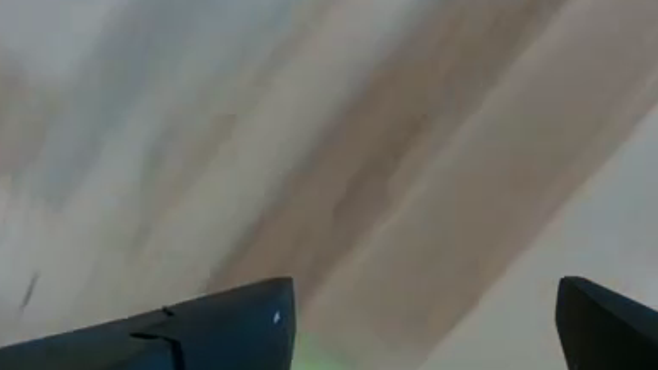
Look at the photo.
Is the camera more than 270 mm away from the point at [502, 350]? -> no
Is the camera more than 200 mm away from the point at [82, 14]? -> no
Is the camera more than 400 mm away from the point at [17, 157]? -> no
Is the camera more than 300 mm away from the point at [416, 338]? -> no
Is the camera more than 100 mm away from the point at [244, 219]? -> yes
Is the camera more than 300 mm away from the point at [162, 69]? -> no
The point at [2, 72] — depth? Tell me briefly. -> The camera is separated from the point at [2, 72] by 147 mm.
